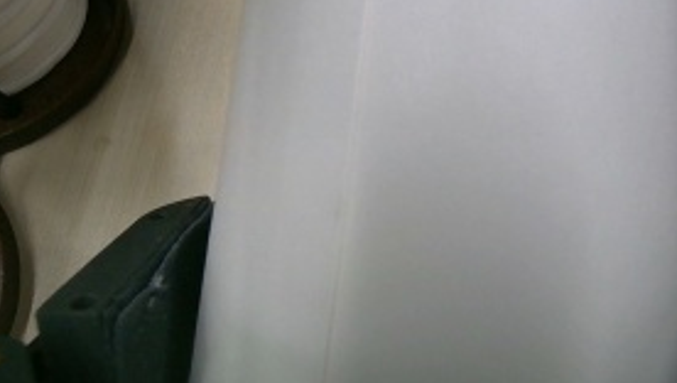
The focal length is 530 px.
The distance between the lens and point (111, 261) is 7.5 cm.
Along the camera's viewing axis, the cup at (442, 202) is 5.5 cm out.
Between point (131, 180) and point (275, 148), the object deeper in the scene is point (131, 180).
From the camera, point (219, 40) is more distant than point (256, 349) by 14.5 cm.
Point (192, 155) has a depth from the camera of 19.3 cm.
Measured point to point, the cup at (442, 202) and point (275, 148) are 2.0 cm apart.
The camera sees point (459, 381) at a depth of 5.6 cm.
